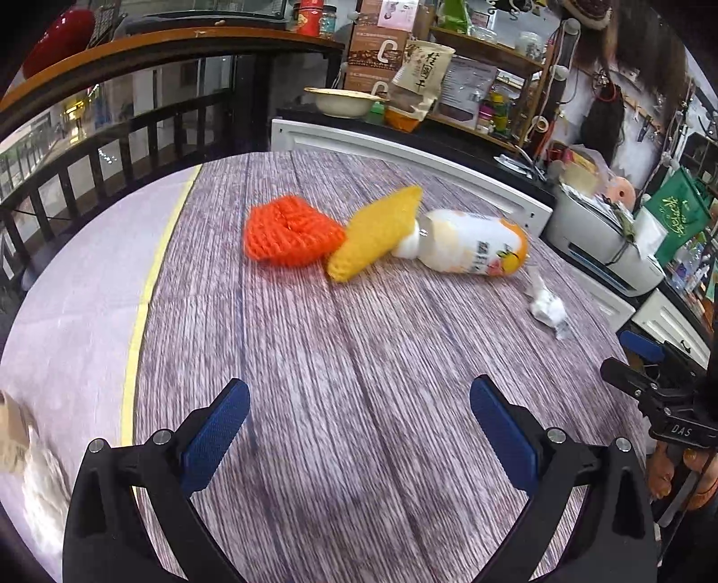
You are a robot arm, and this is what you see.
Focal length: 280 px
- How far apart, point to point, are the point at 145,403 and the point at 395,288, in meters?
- 0.222 m
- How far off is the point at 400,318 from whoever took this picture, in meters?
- 0.222 m
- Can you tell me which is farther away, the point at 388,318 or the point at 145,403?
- the point at 388,318
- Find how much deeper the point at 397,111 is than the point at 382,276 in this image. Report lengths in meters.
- 0.317 m
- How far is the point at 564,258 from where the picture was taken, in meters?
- 0.577 m
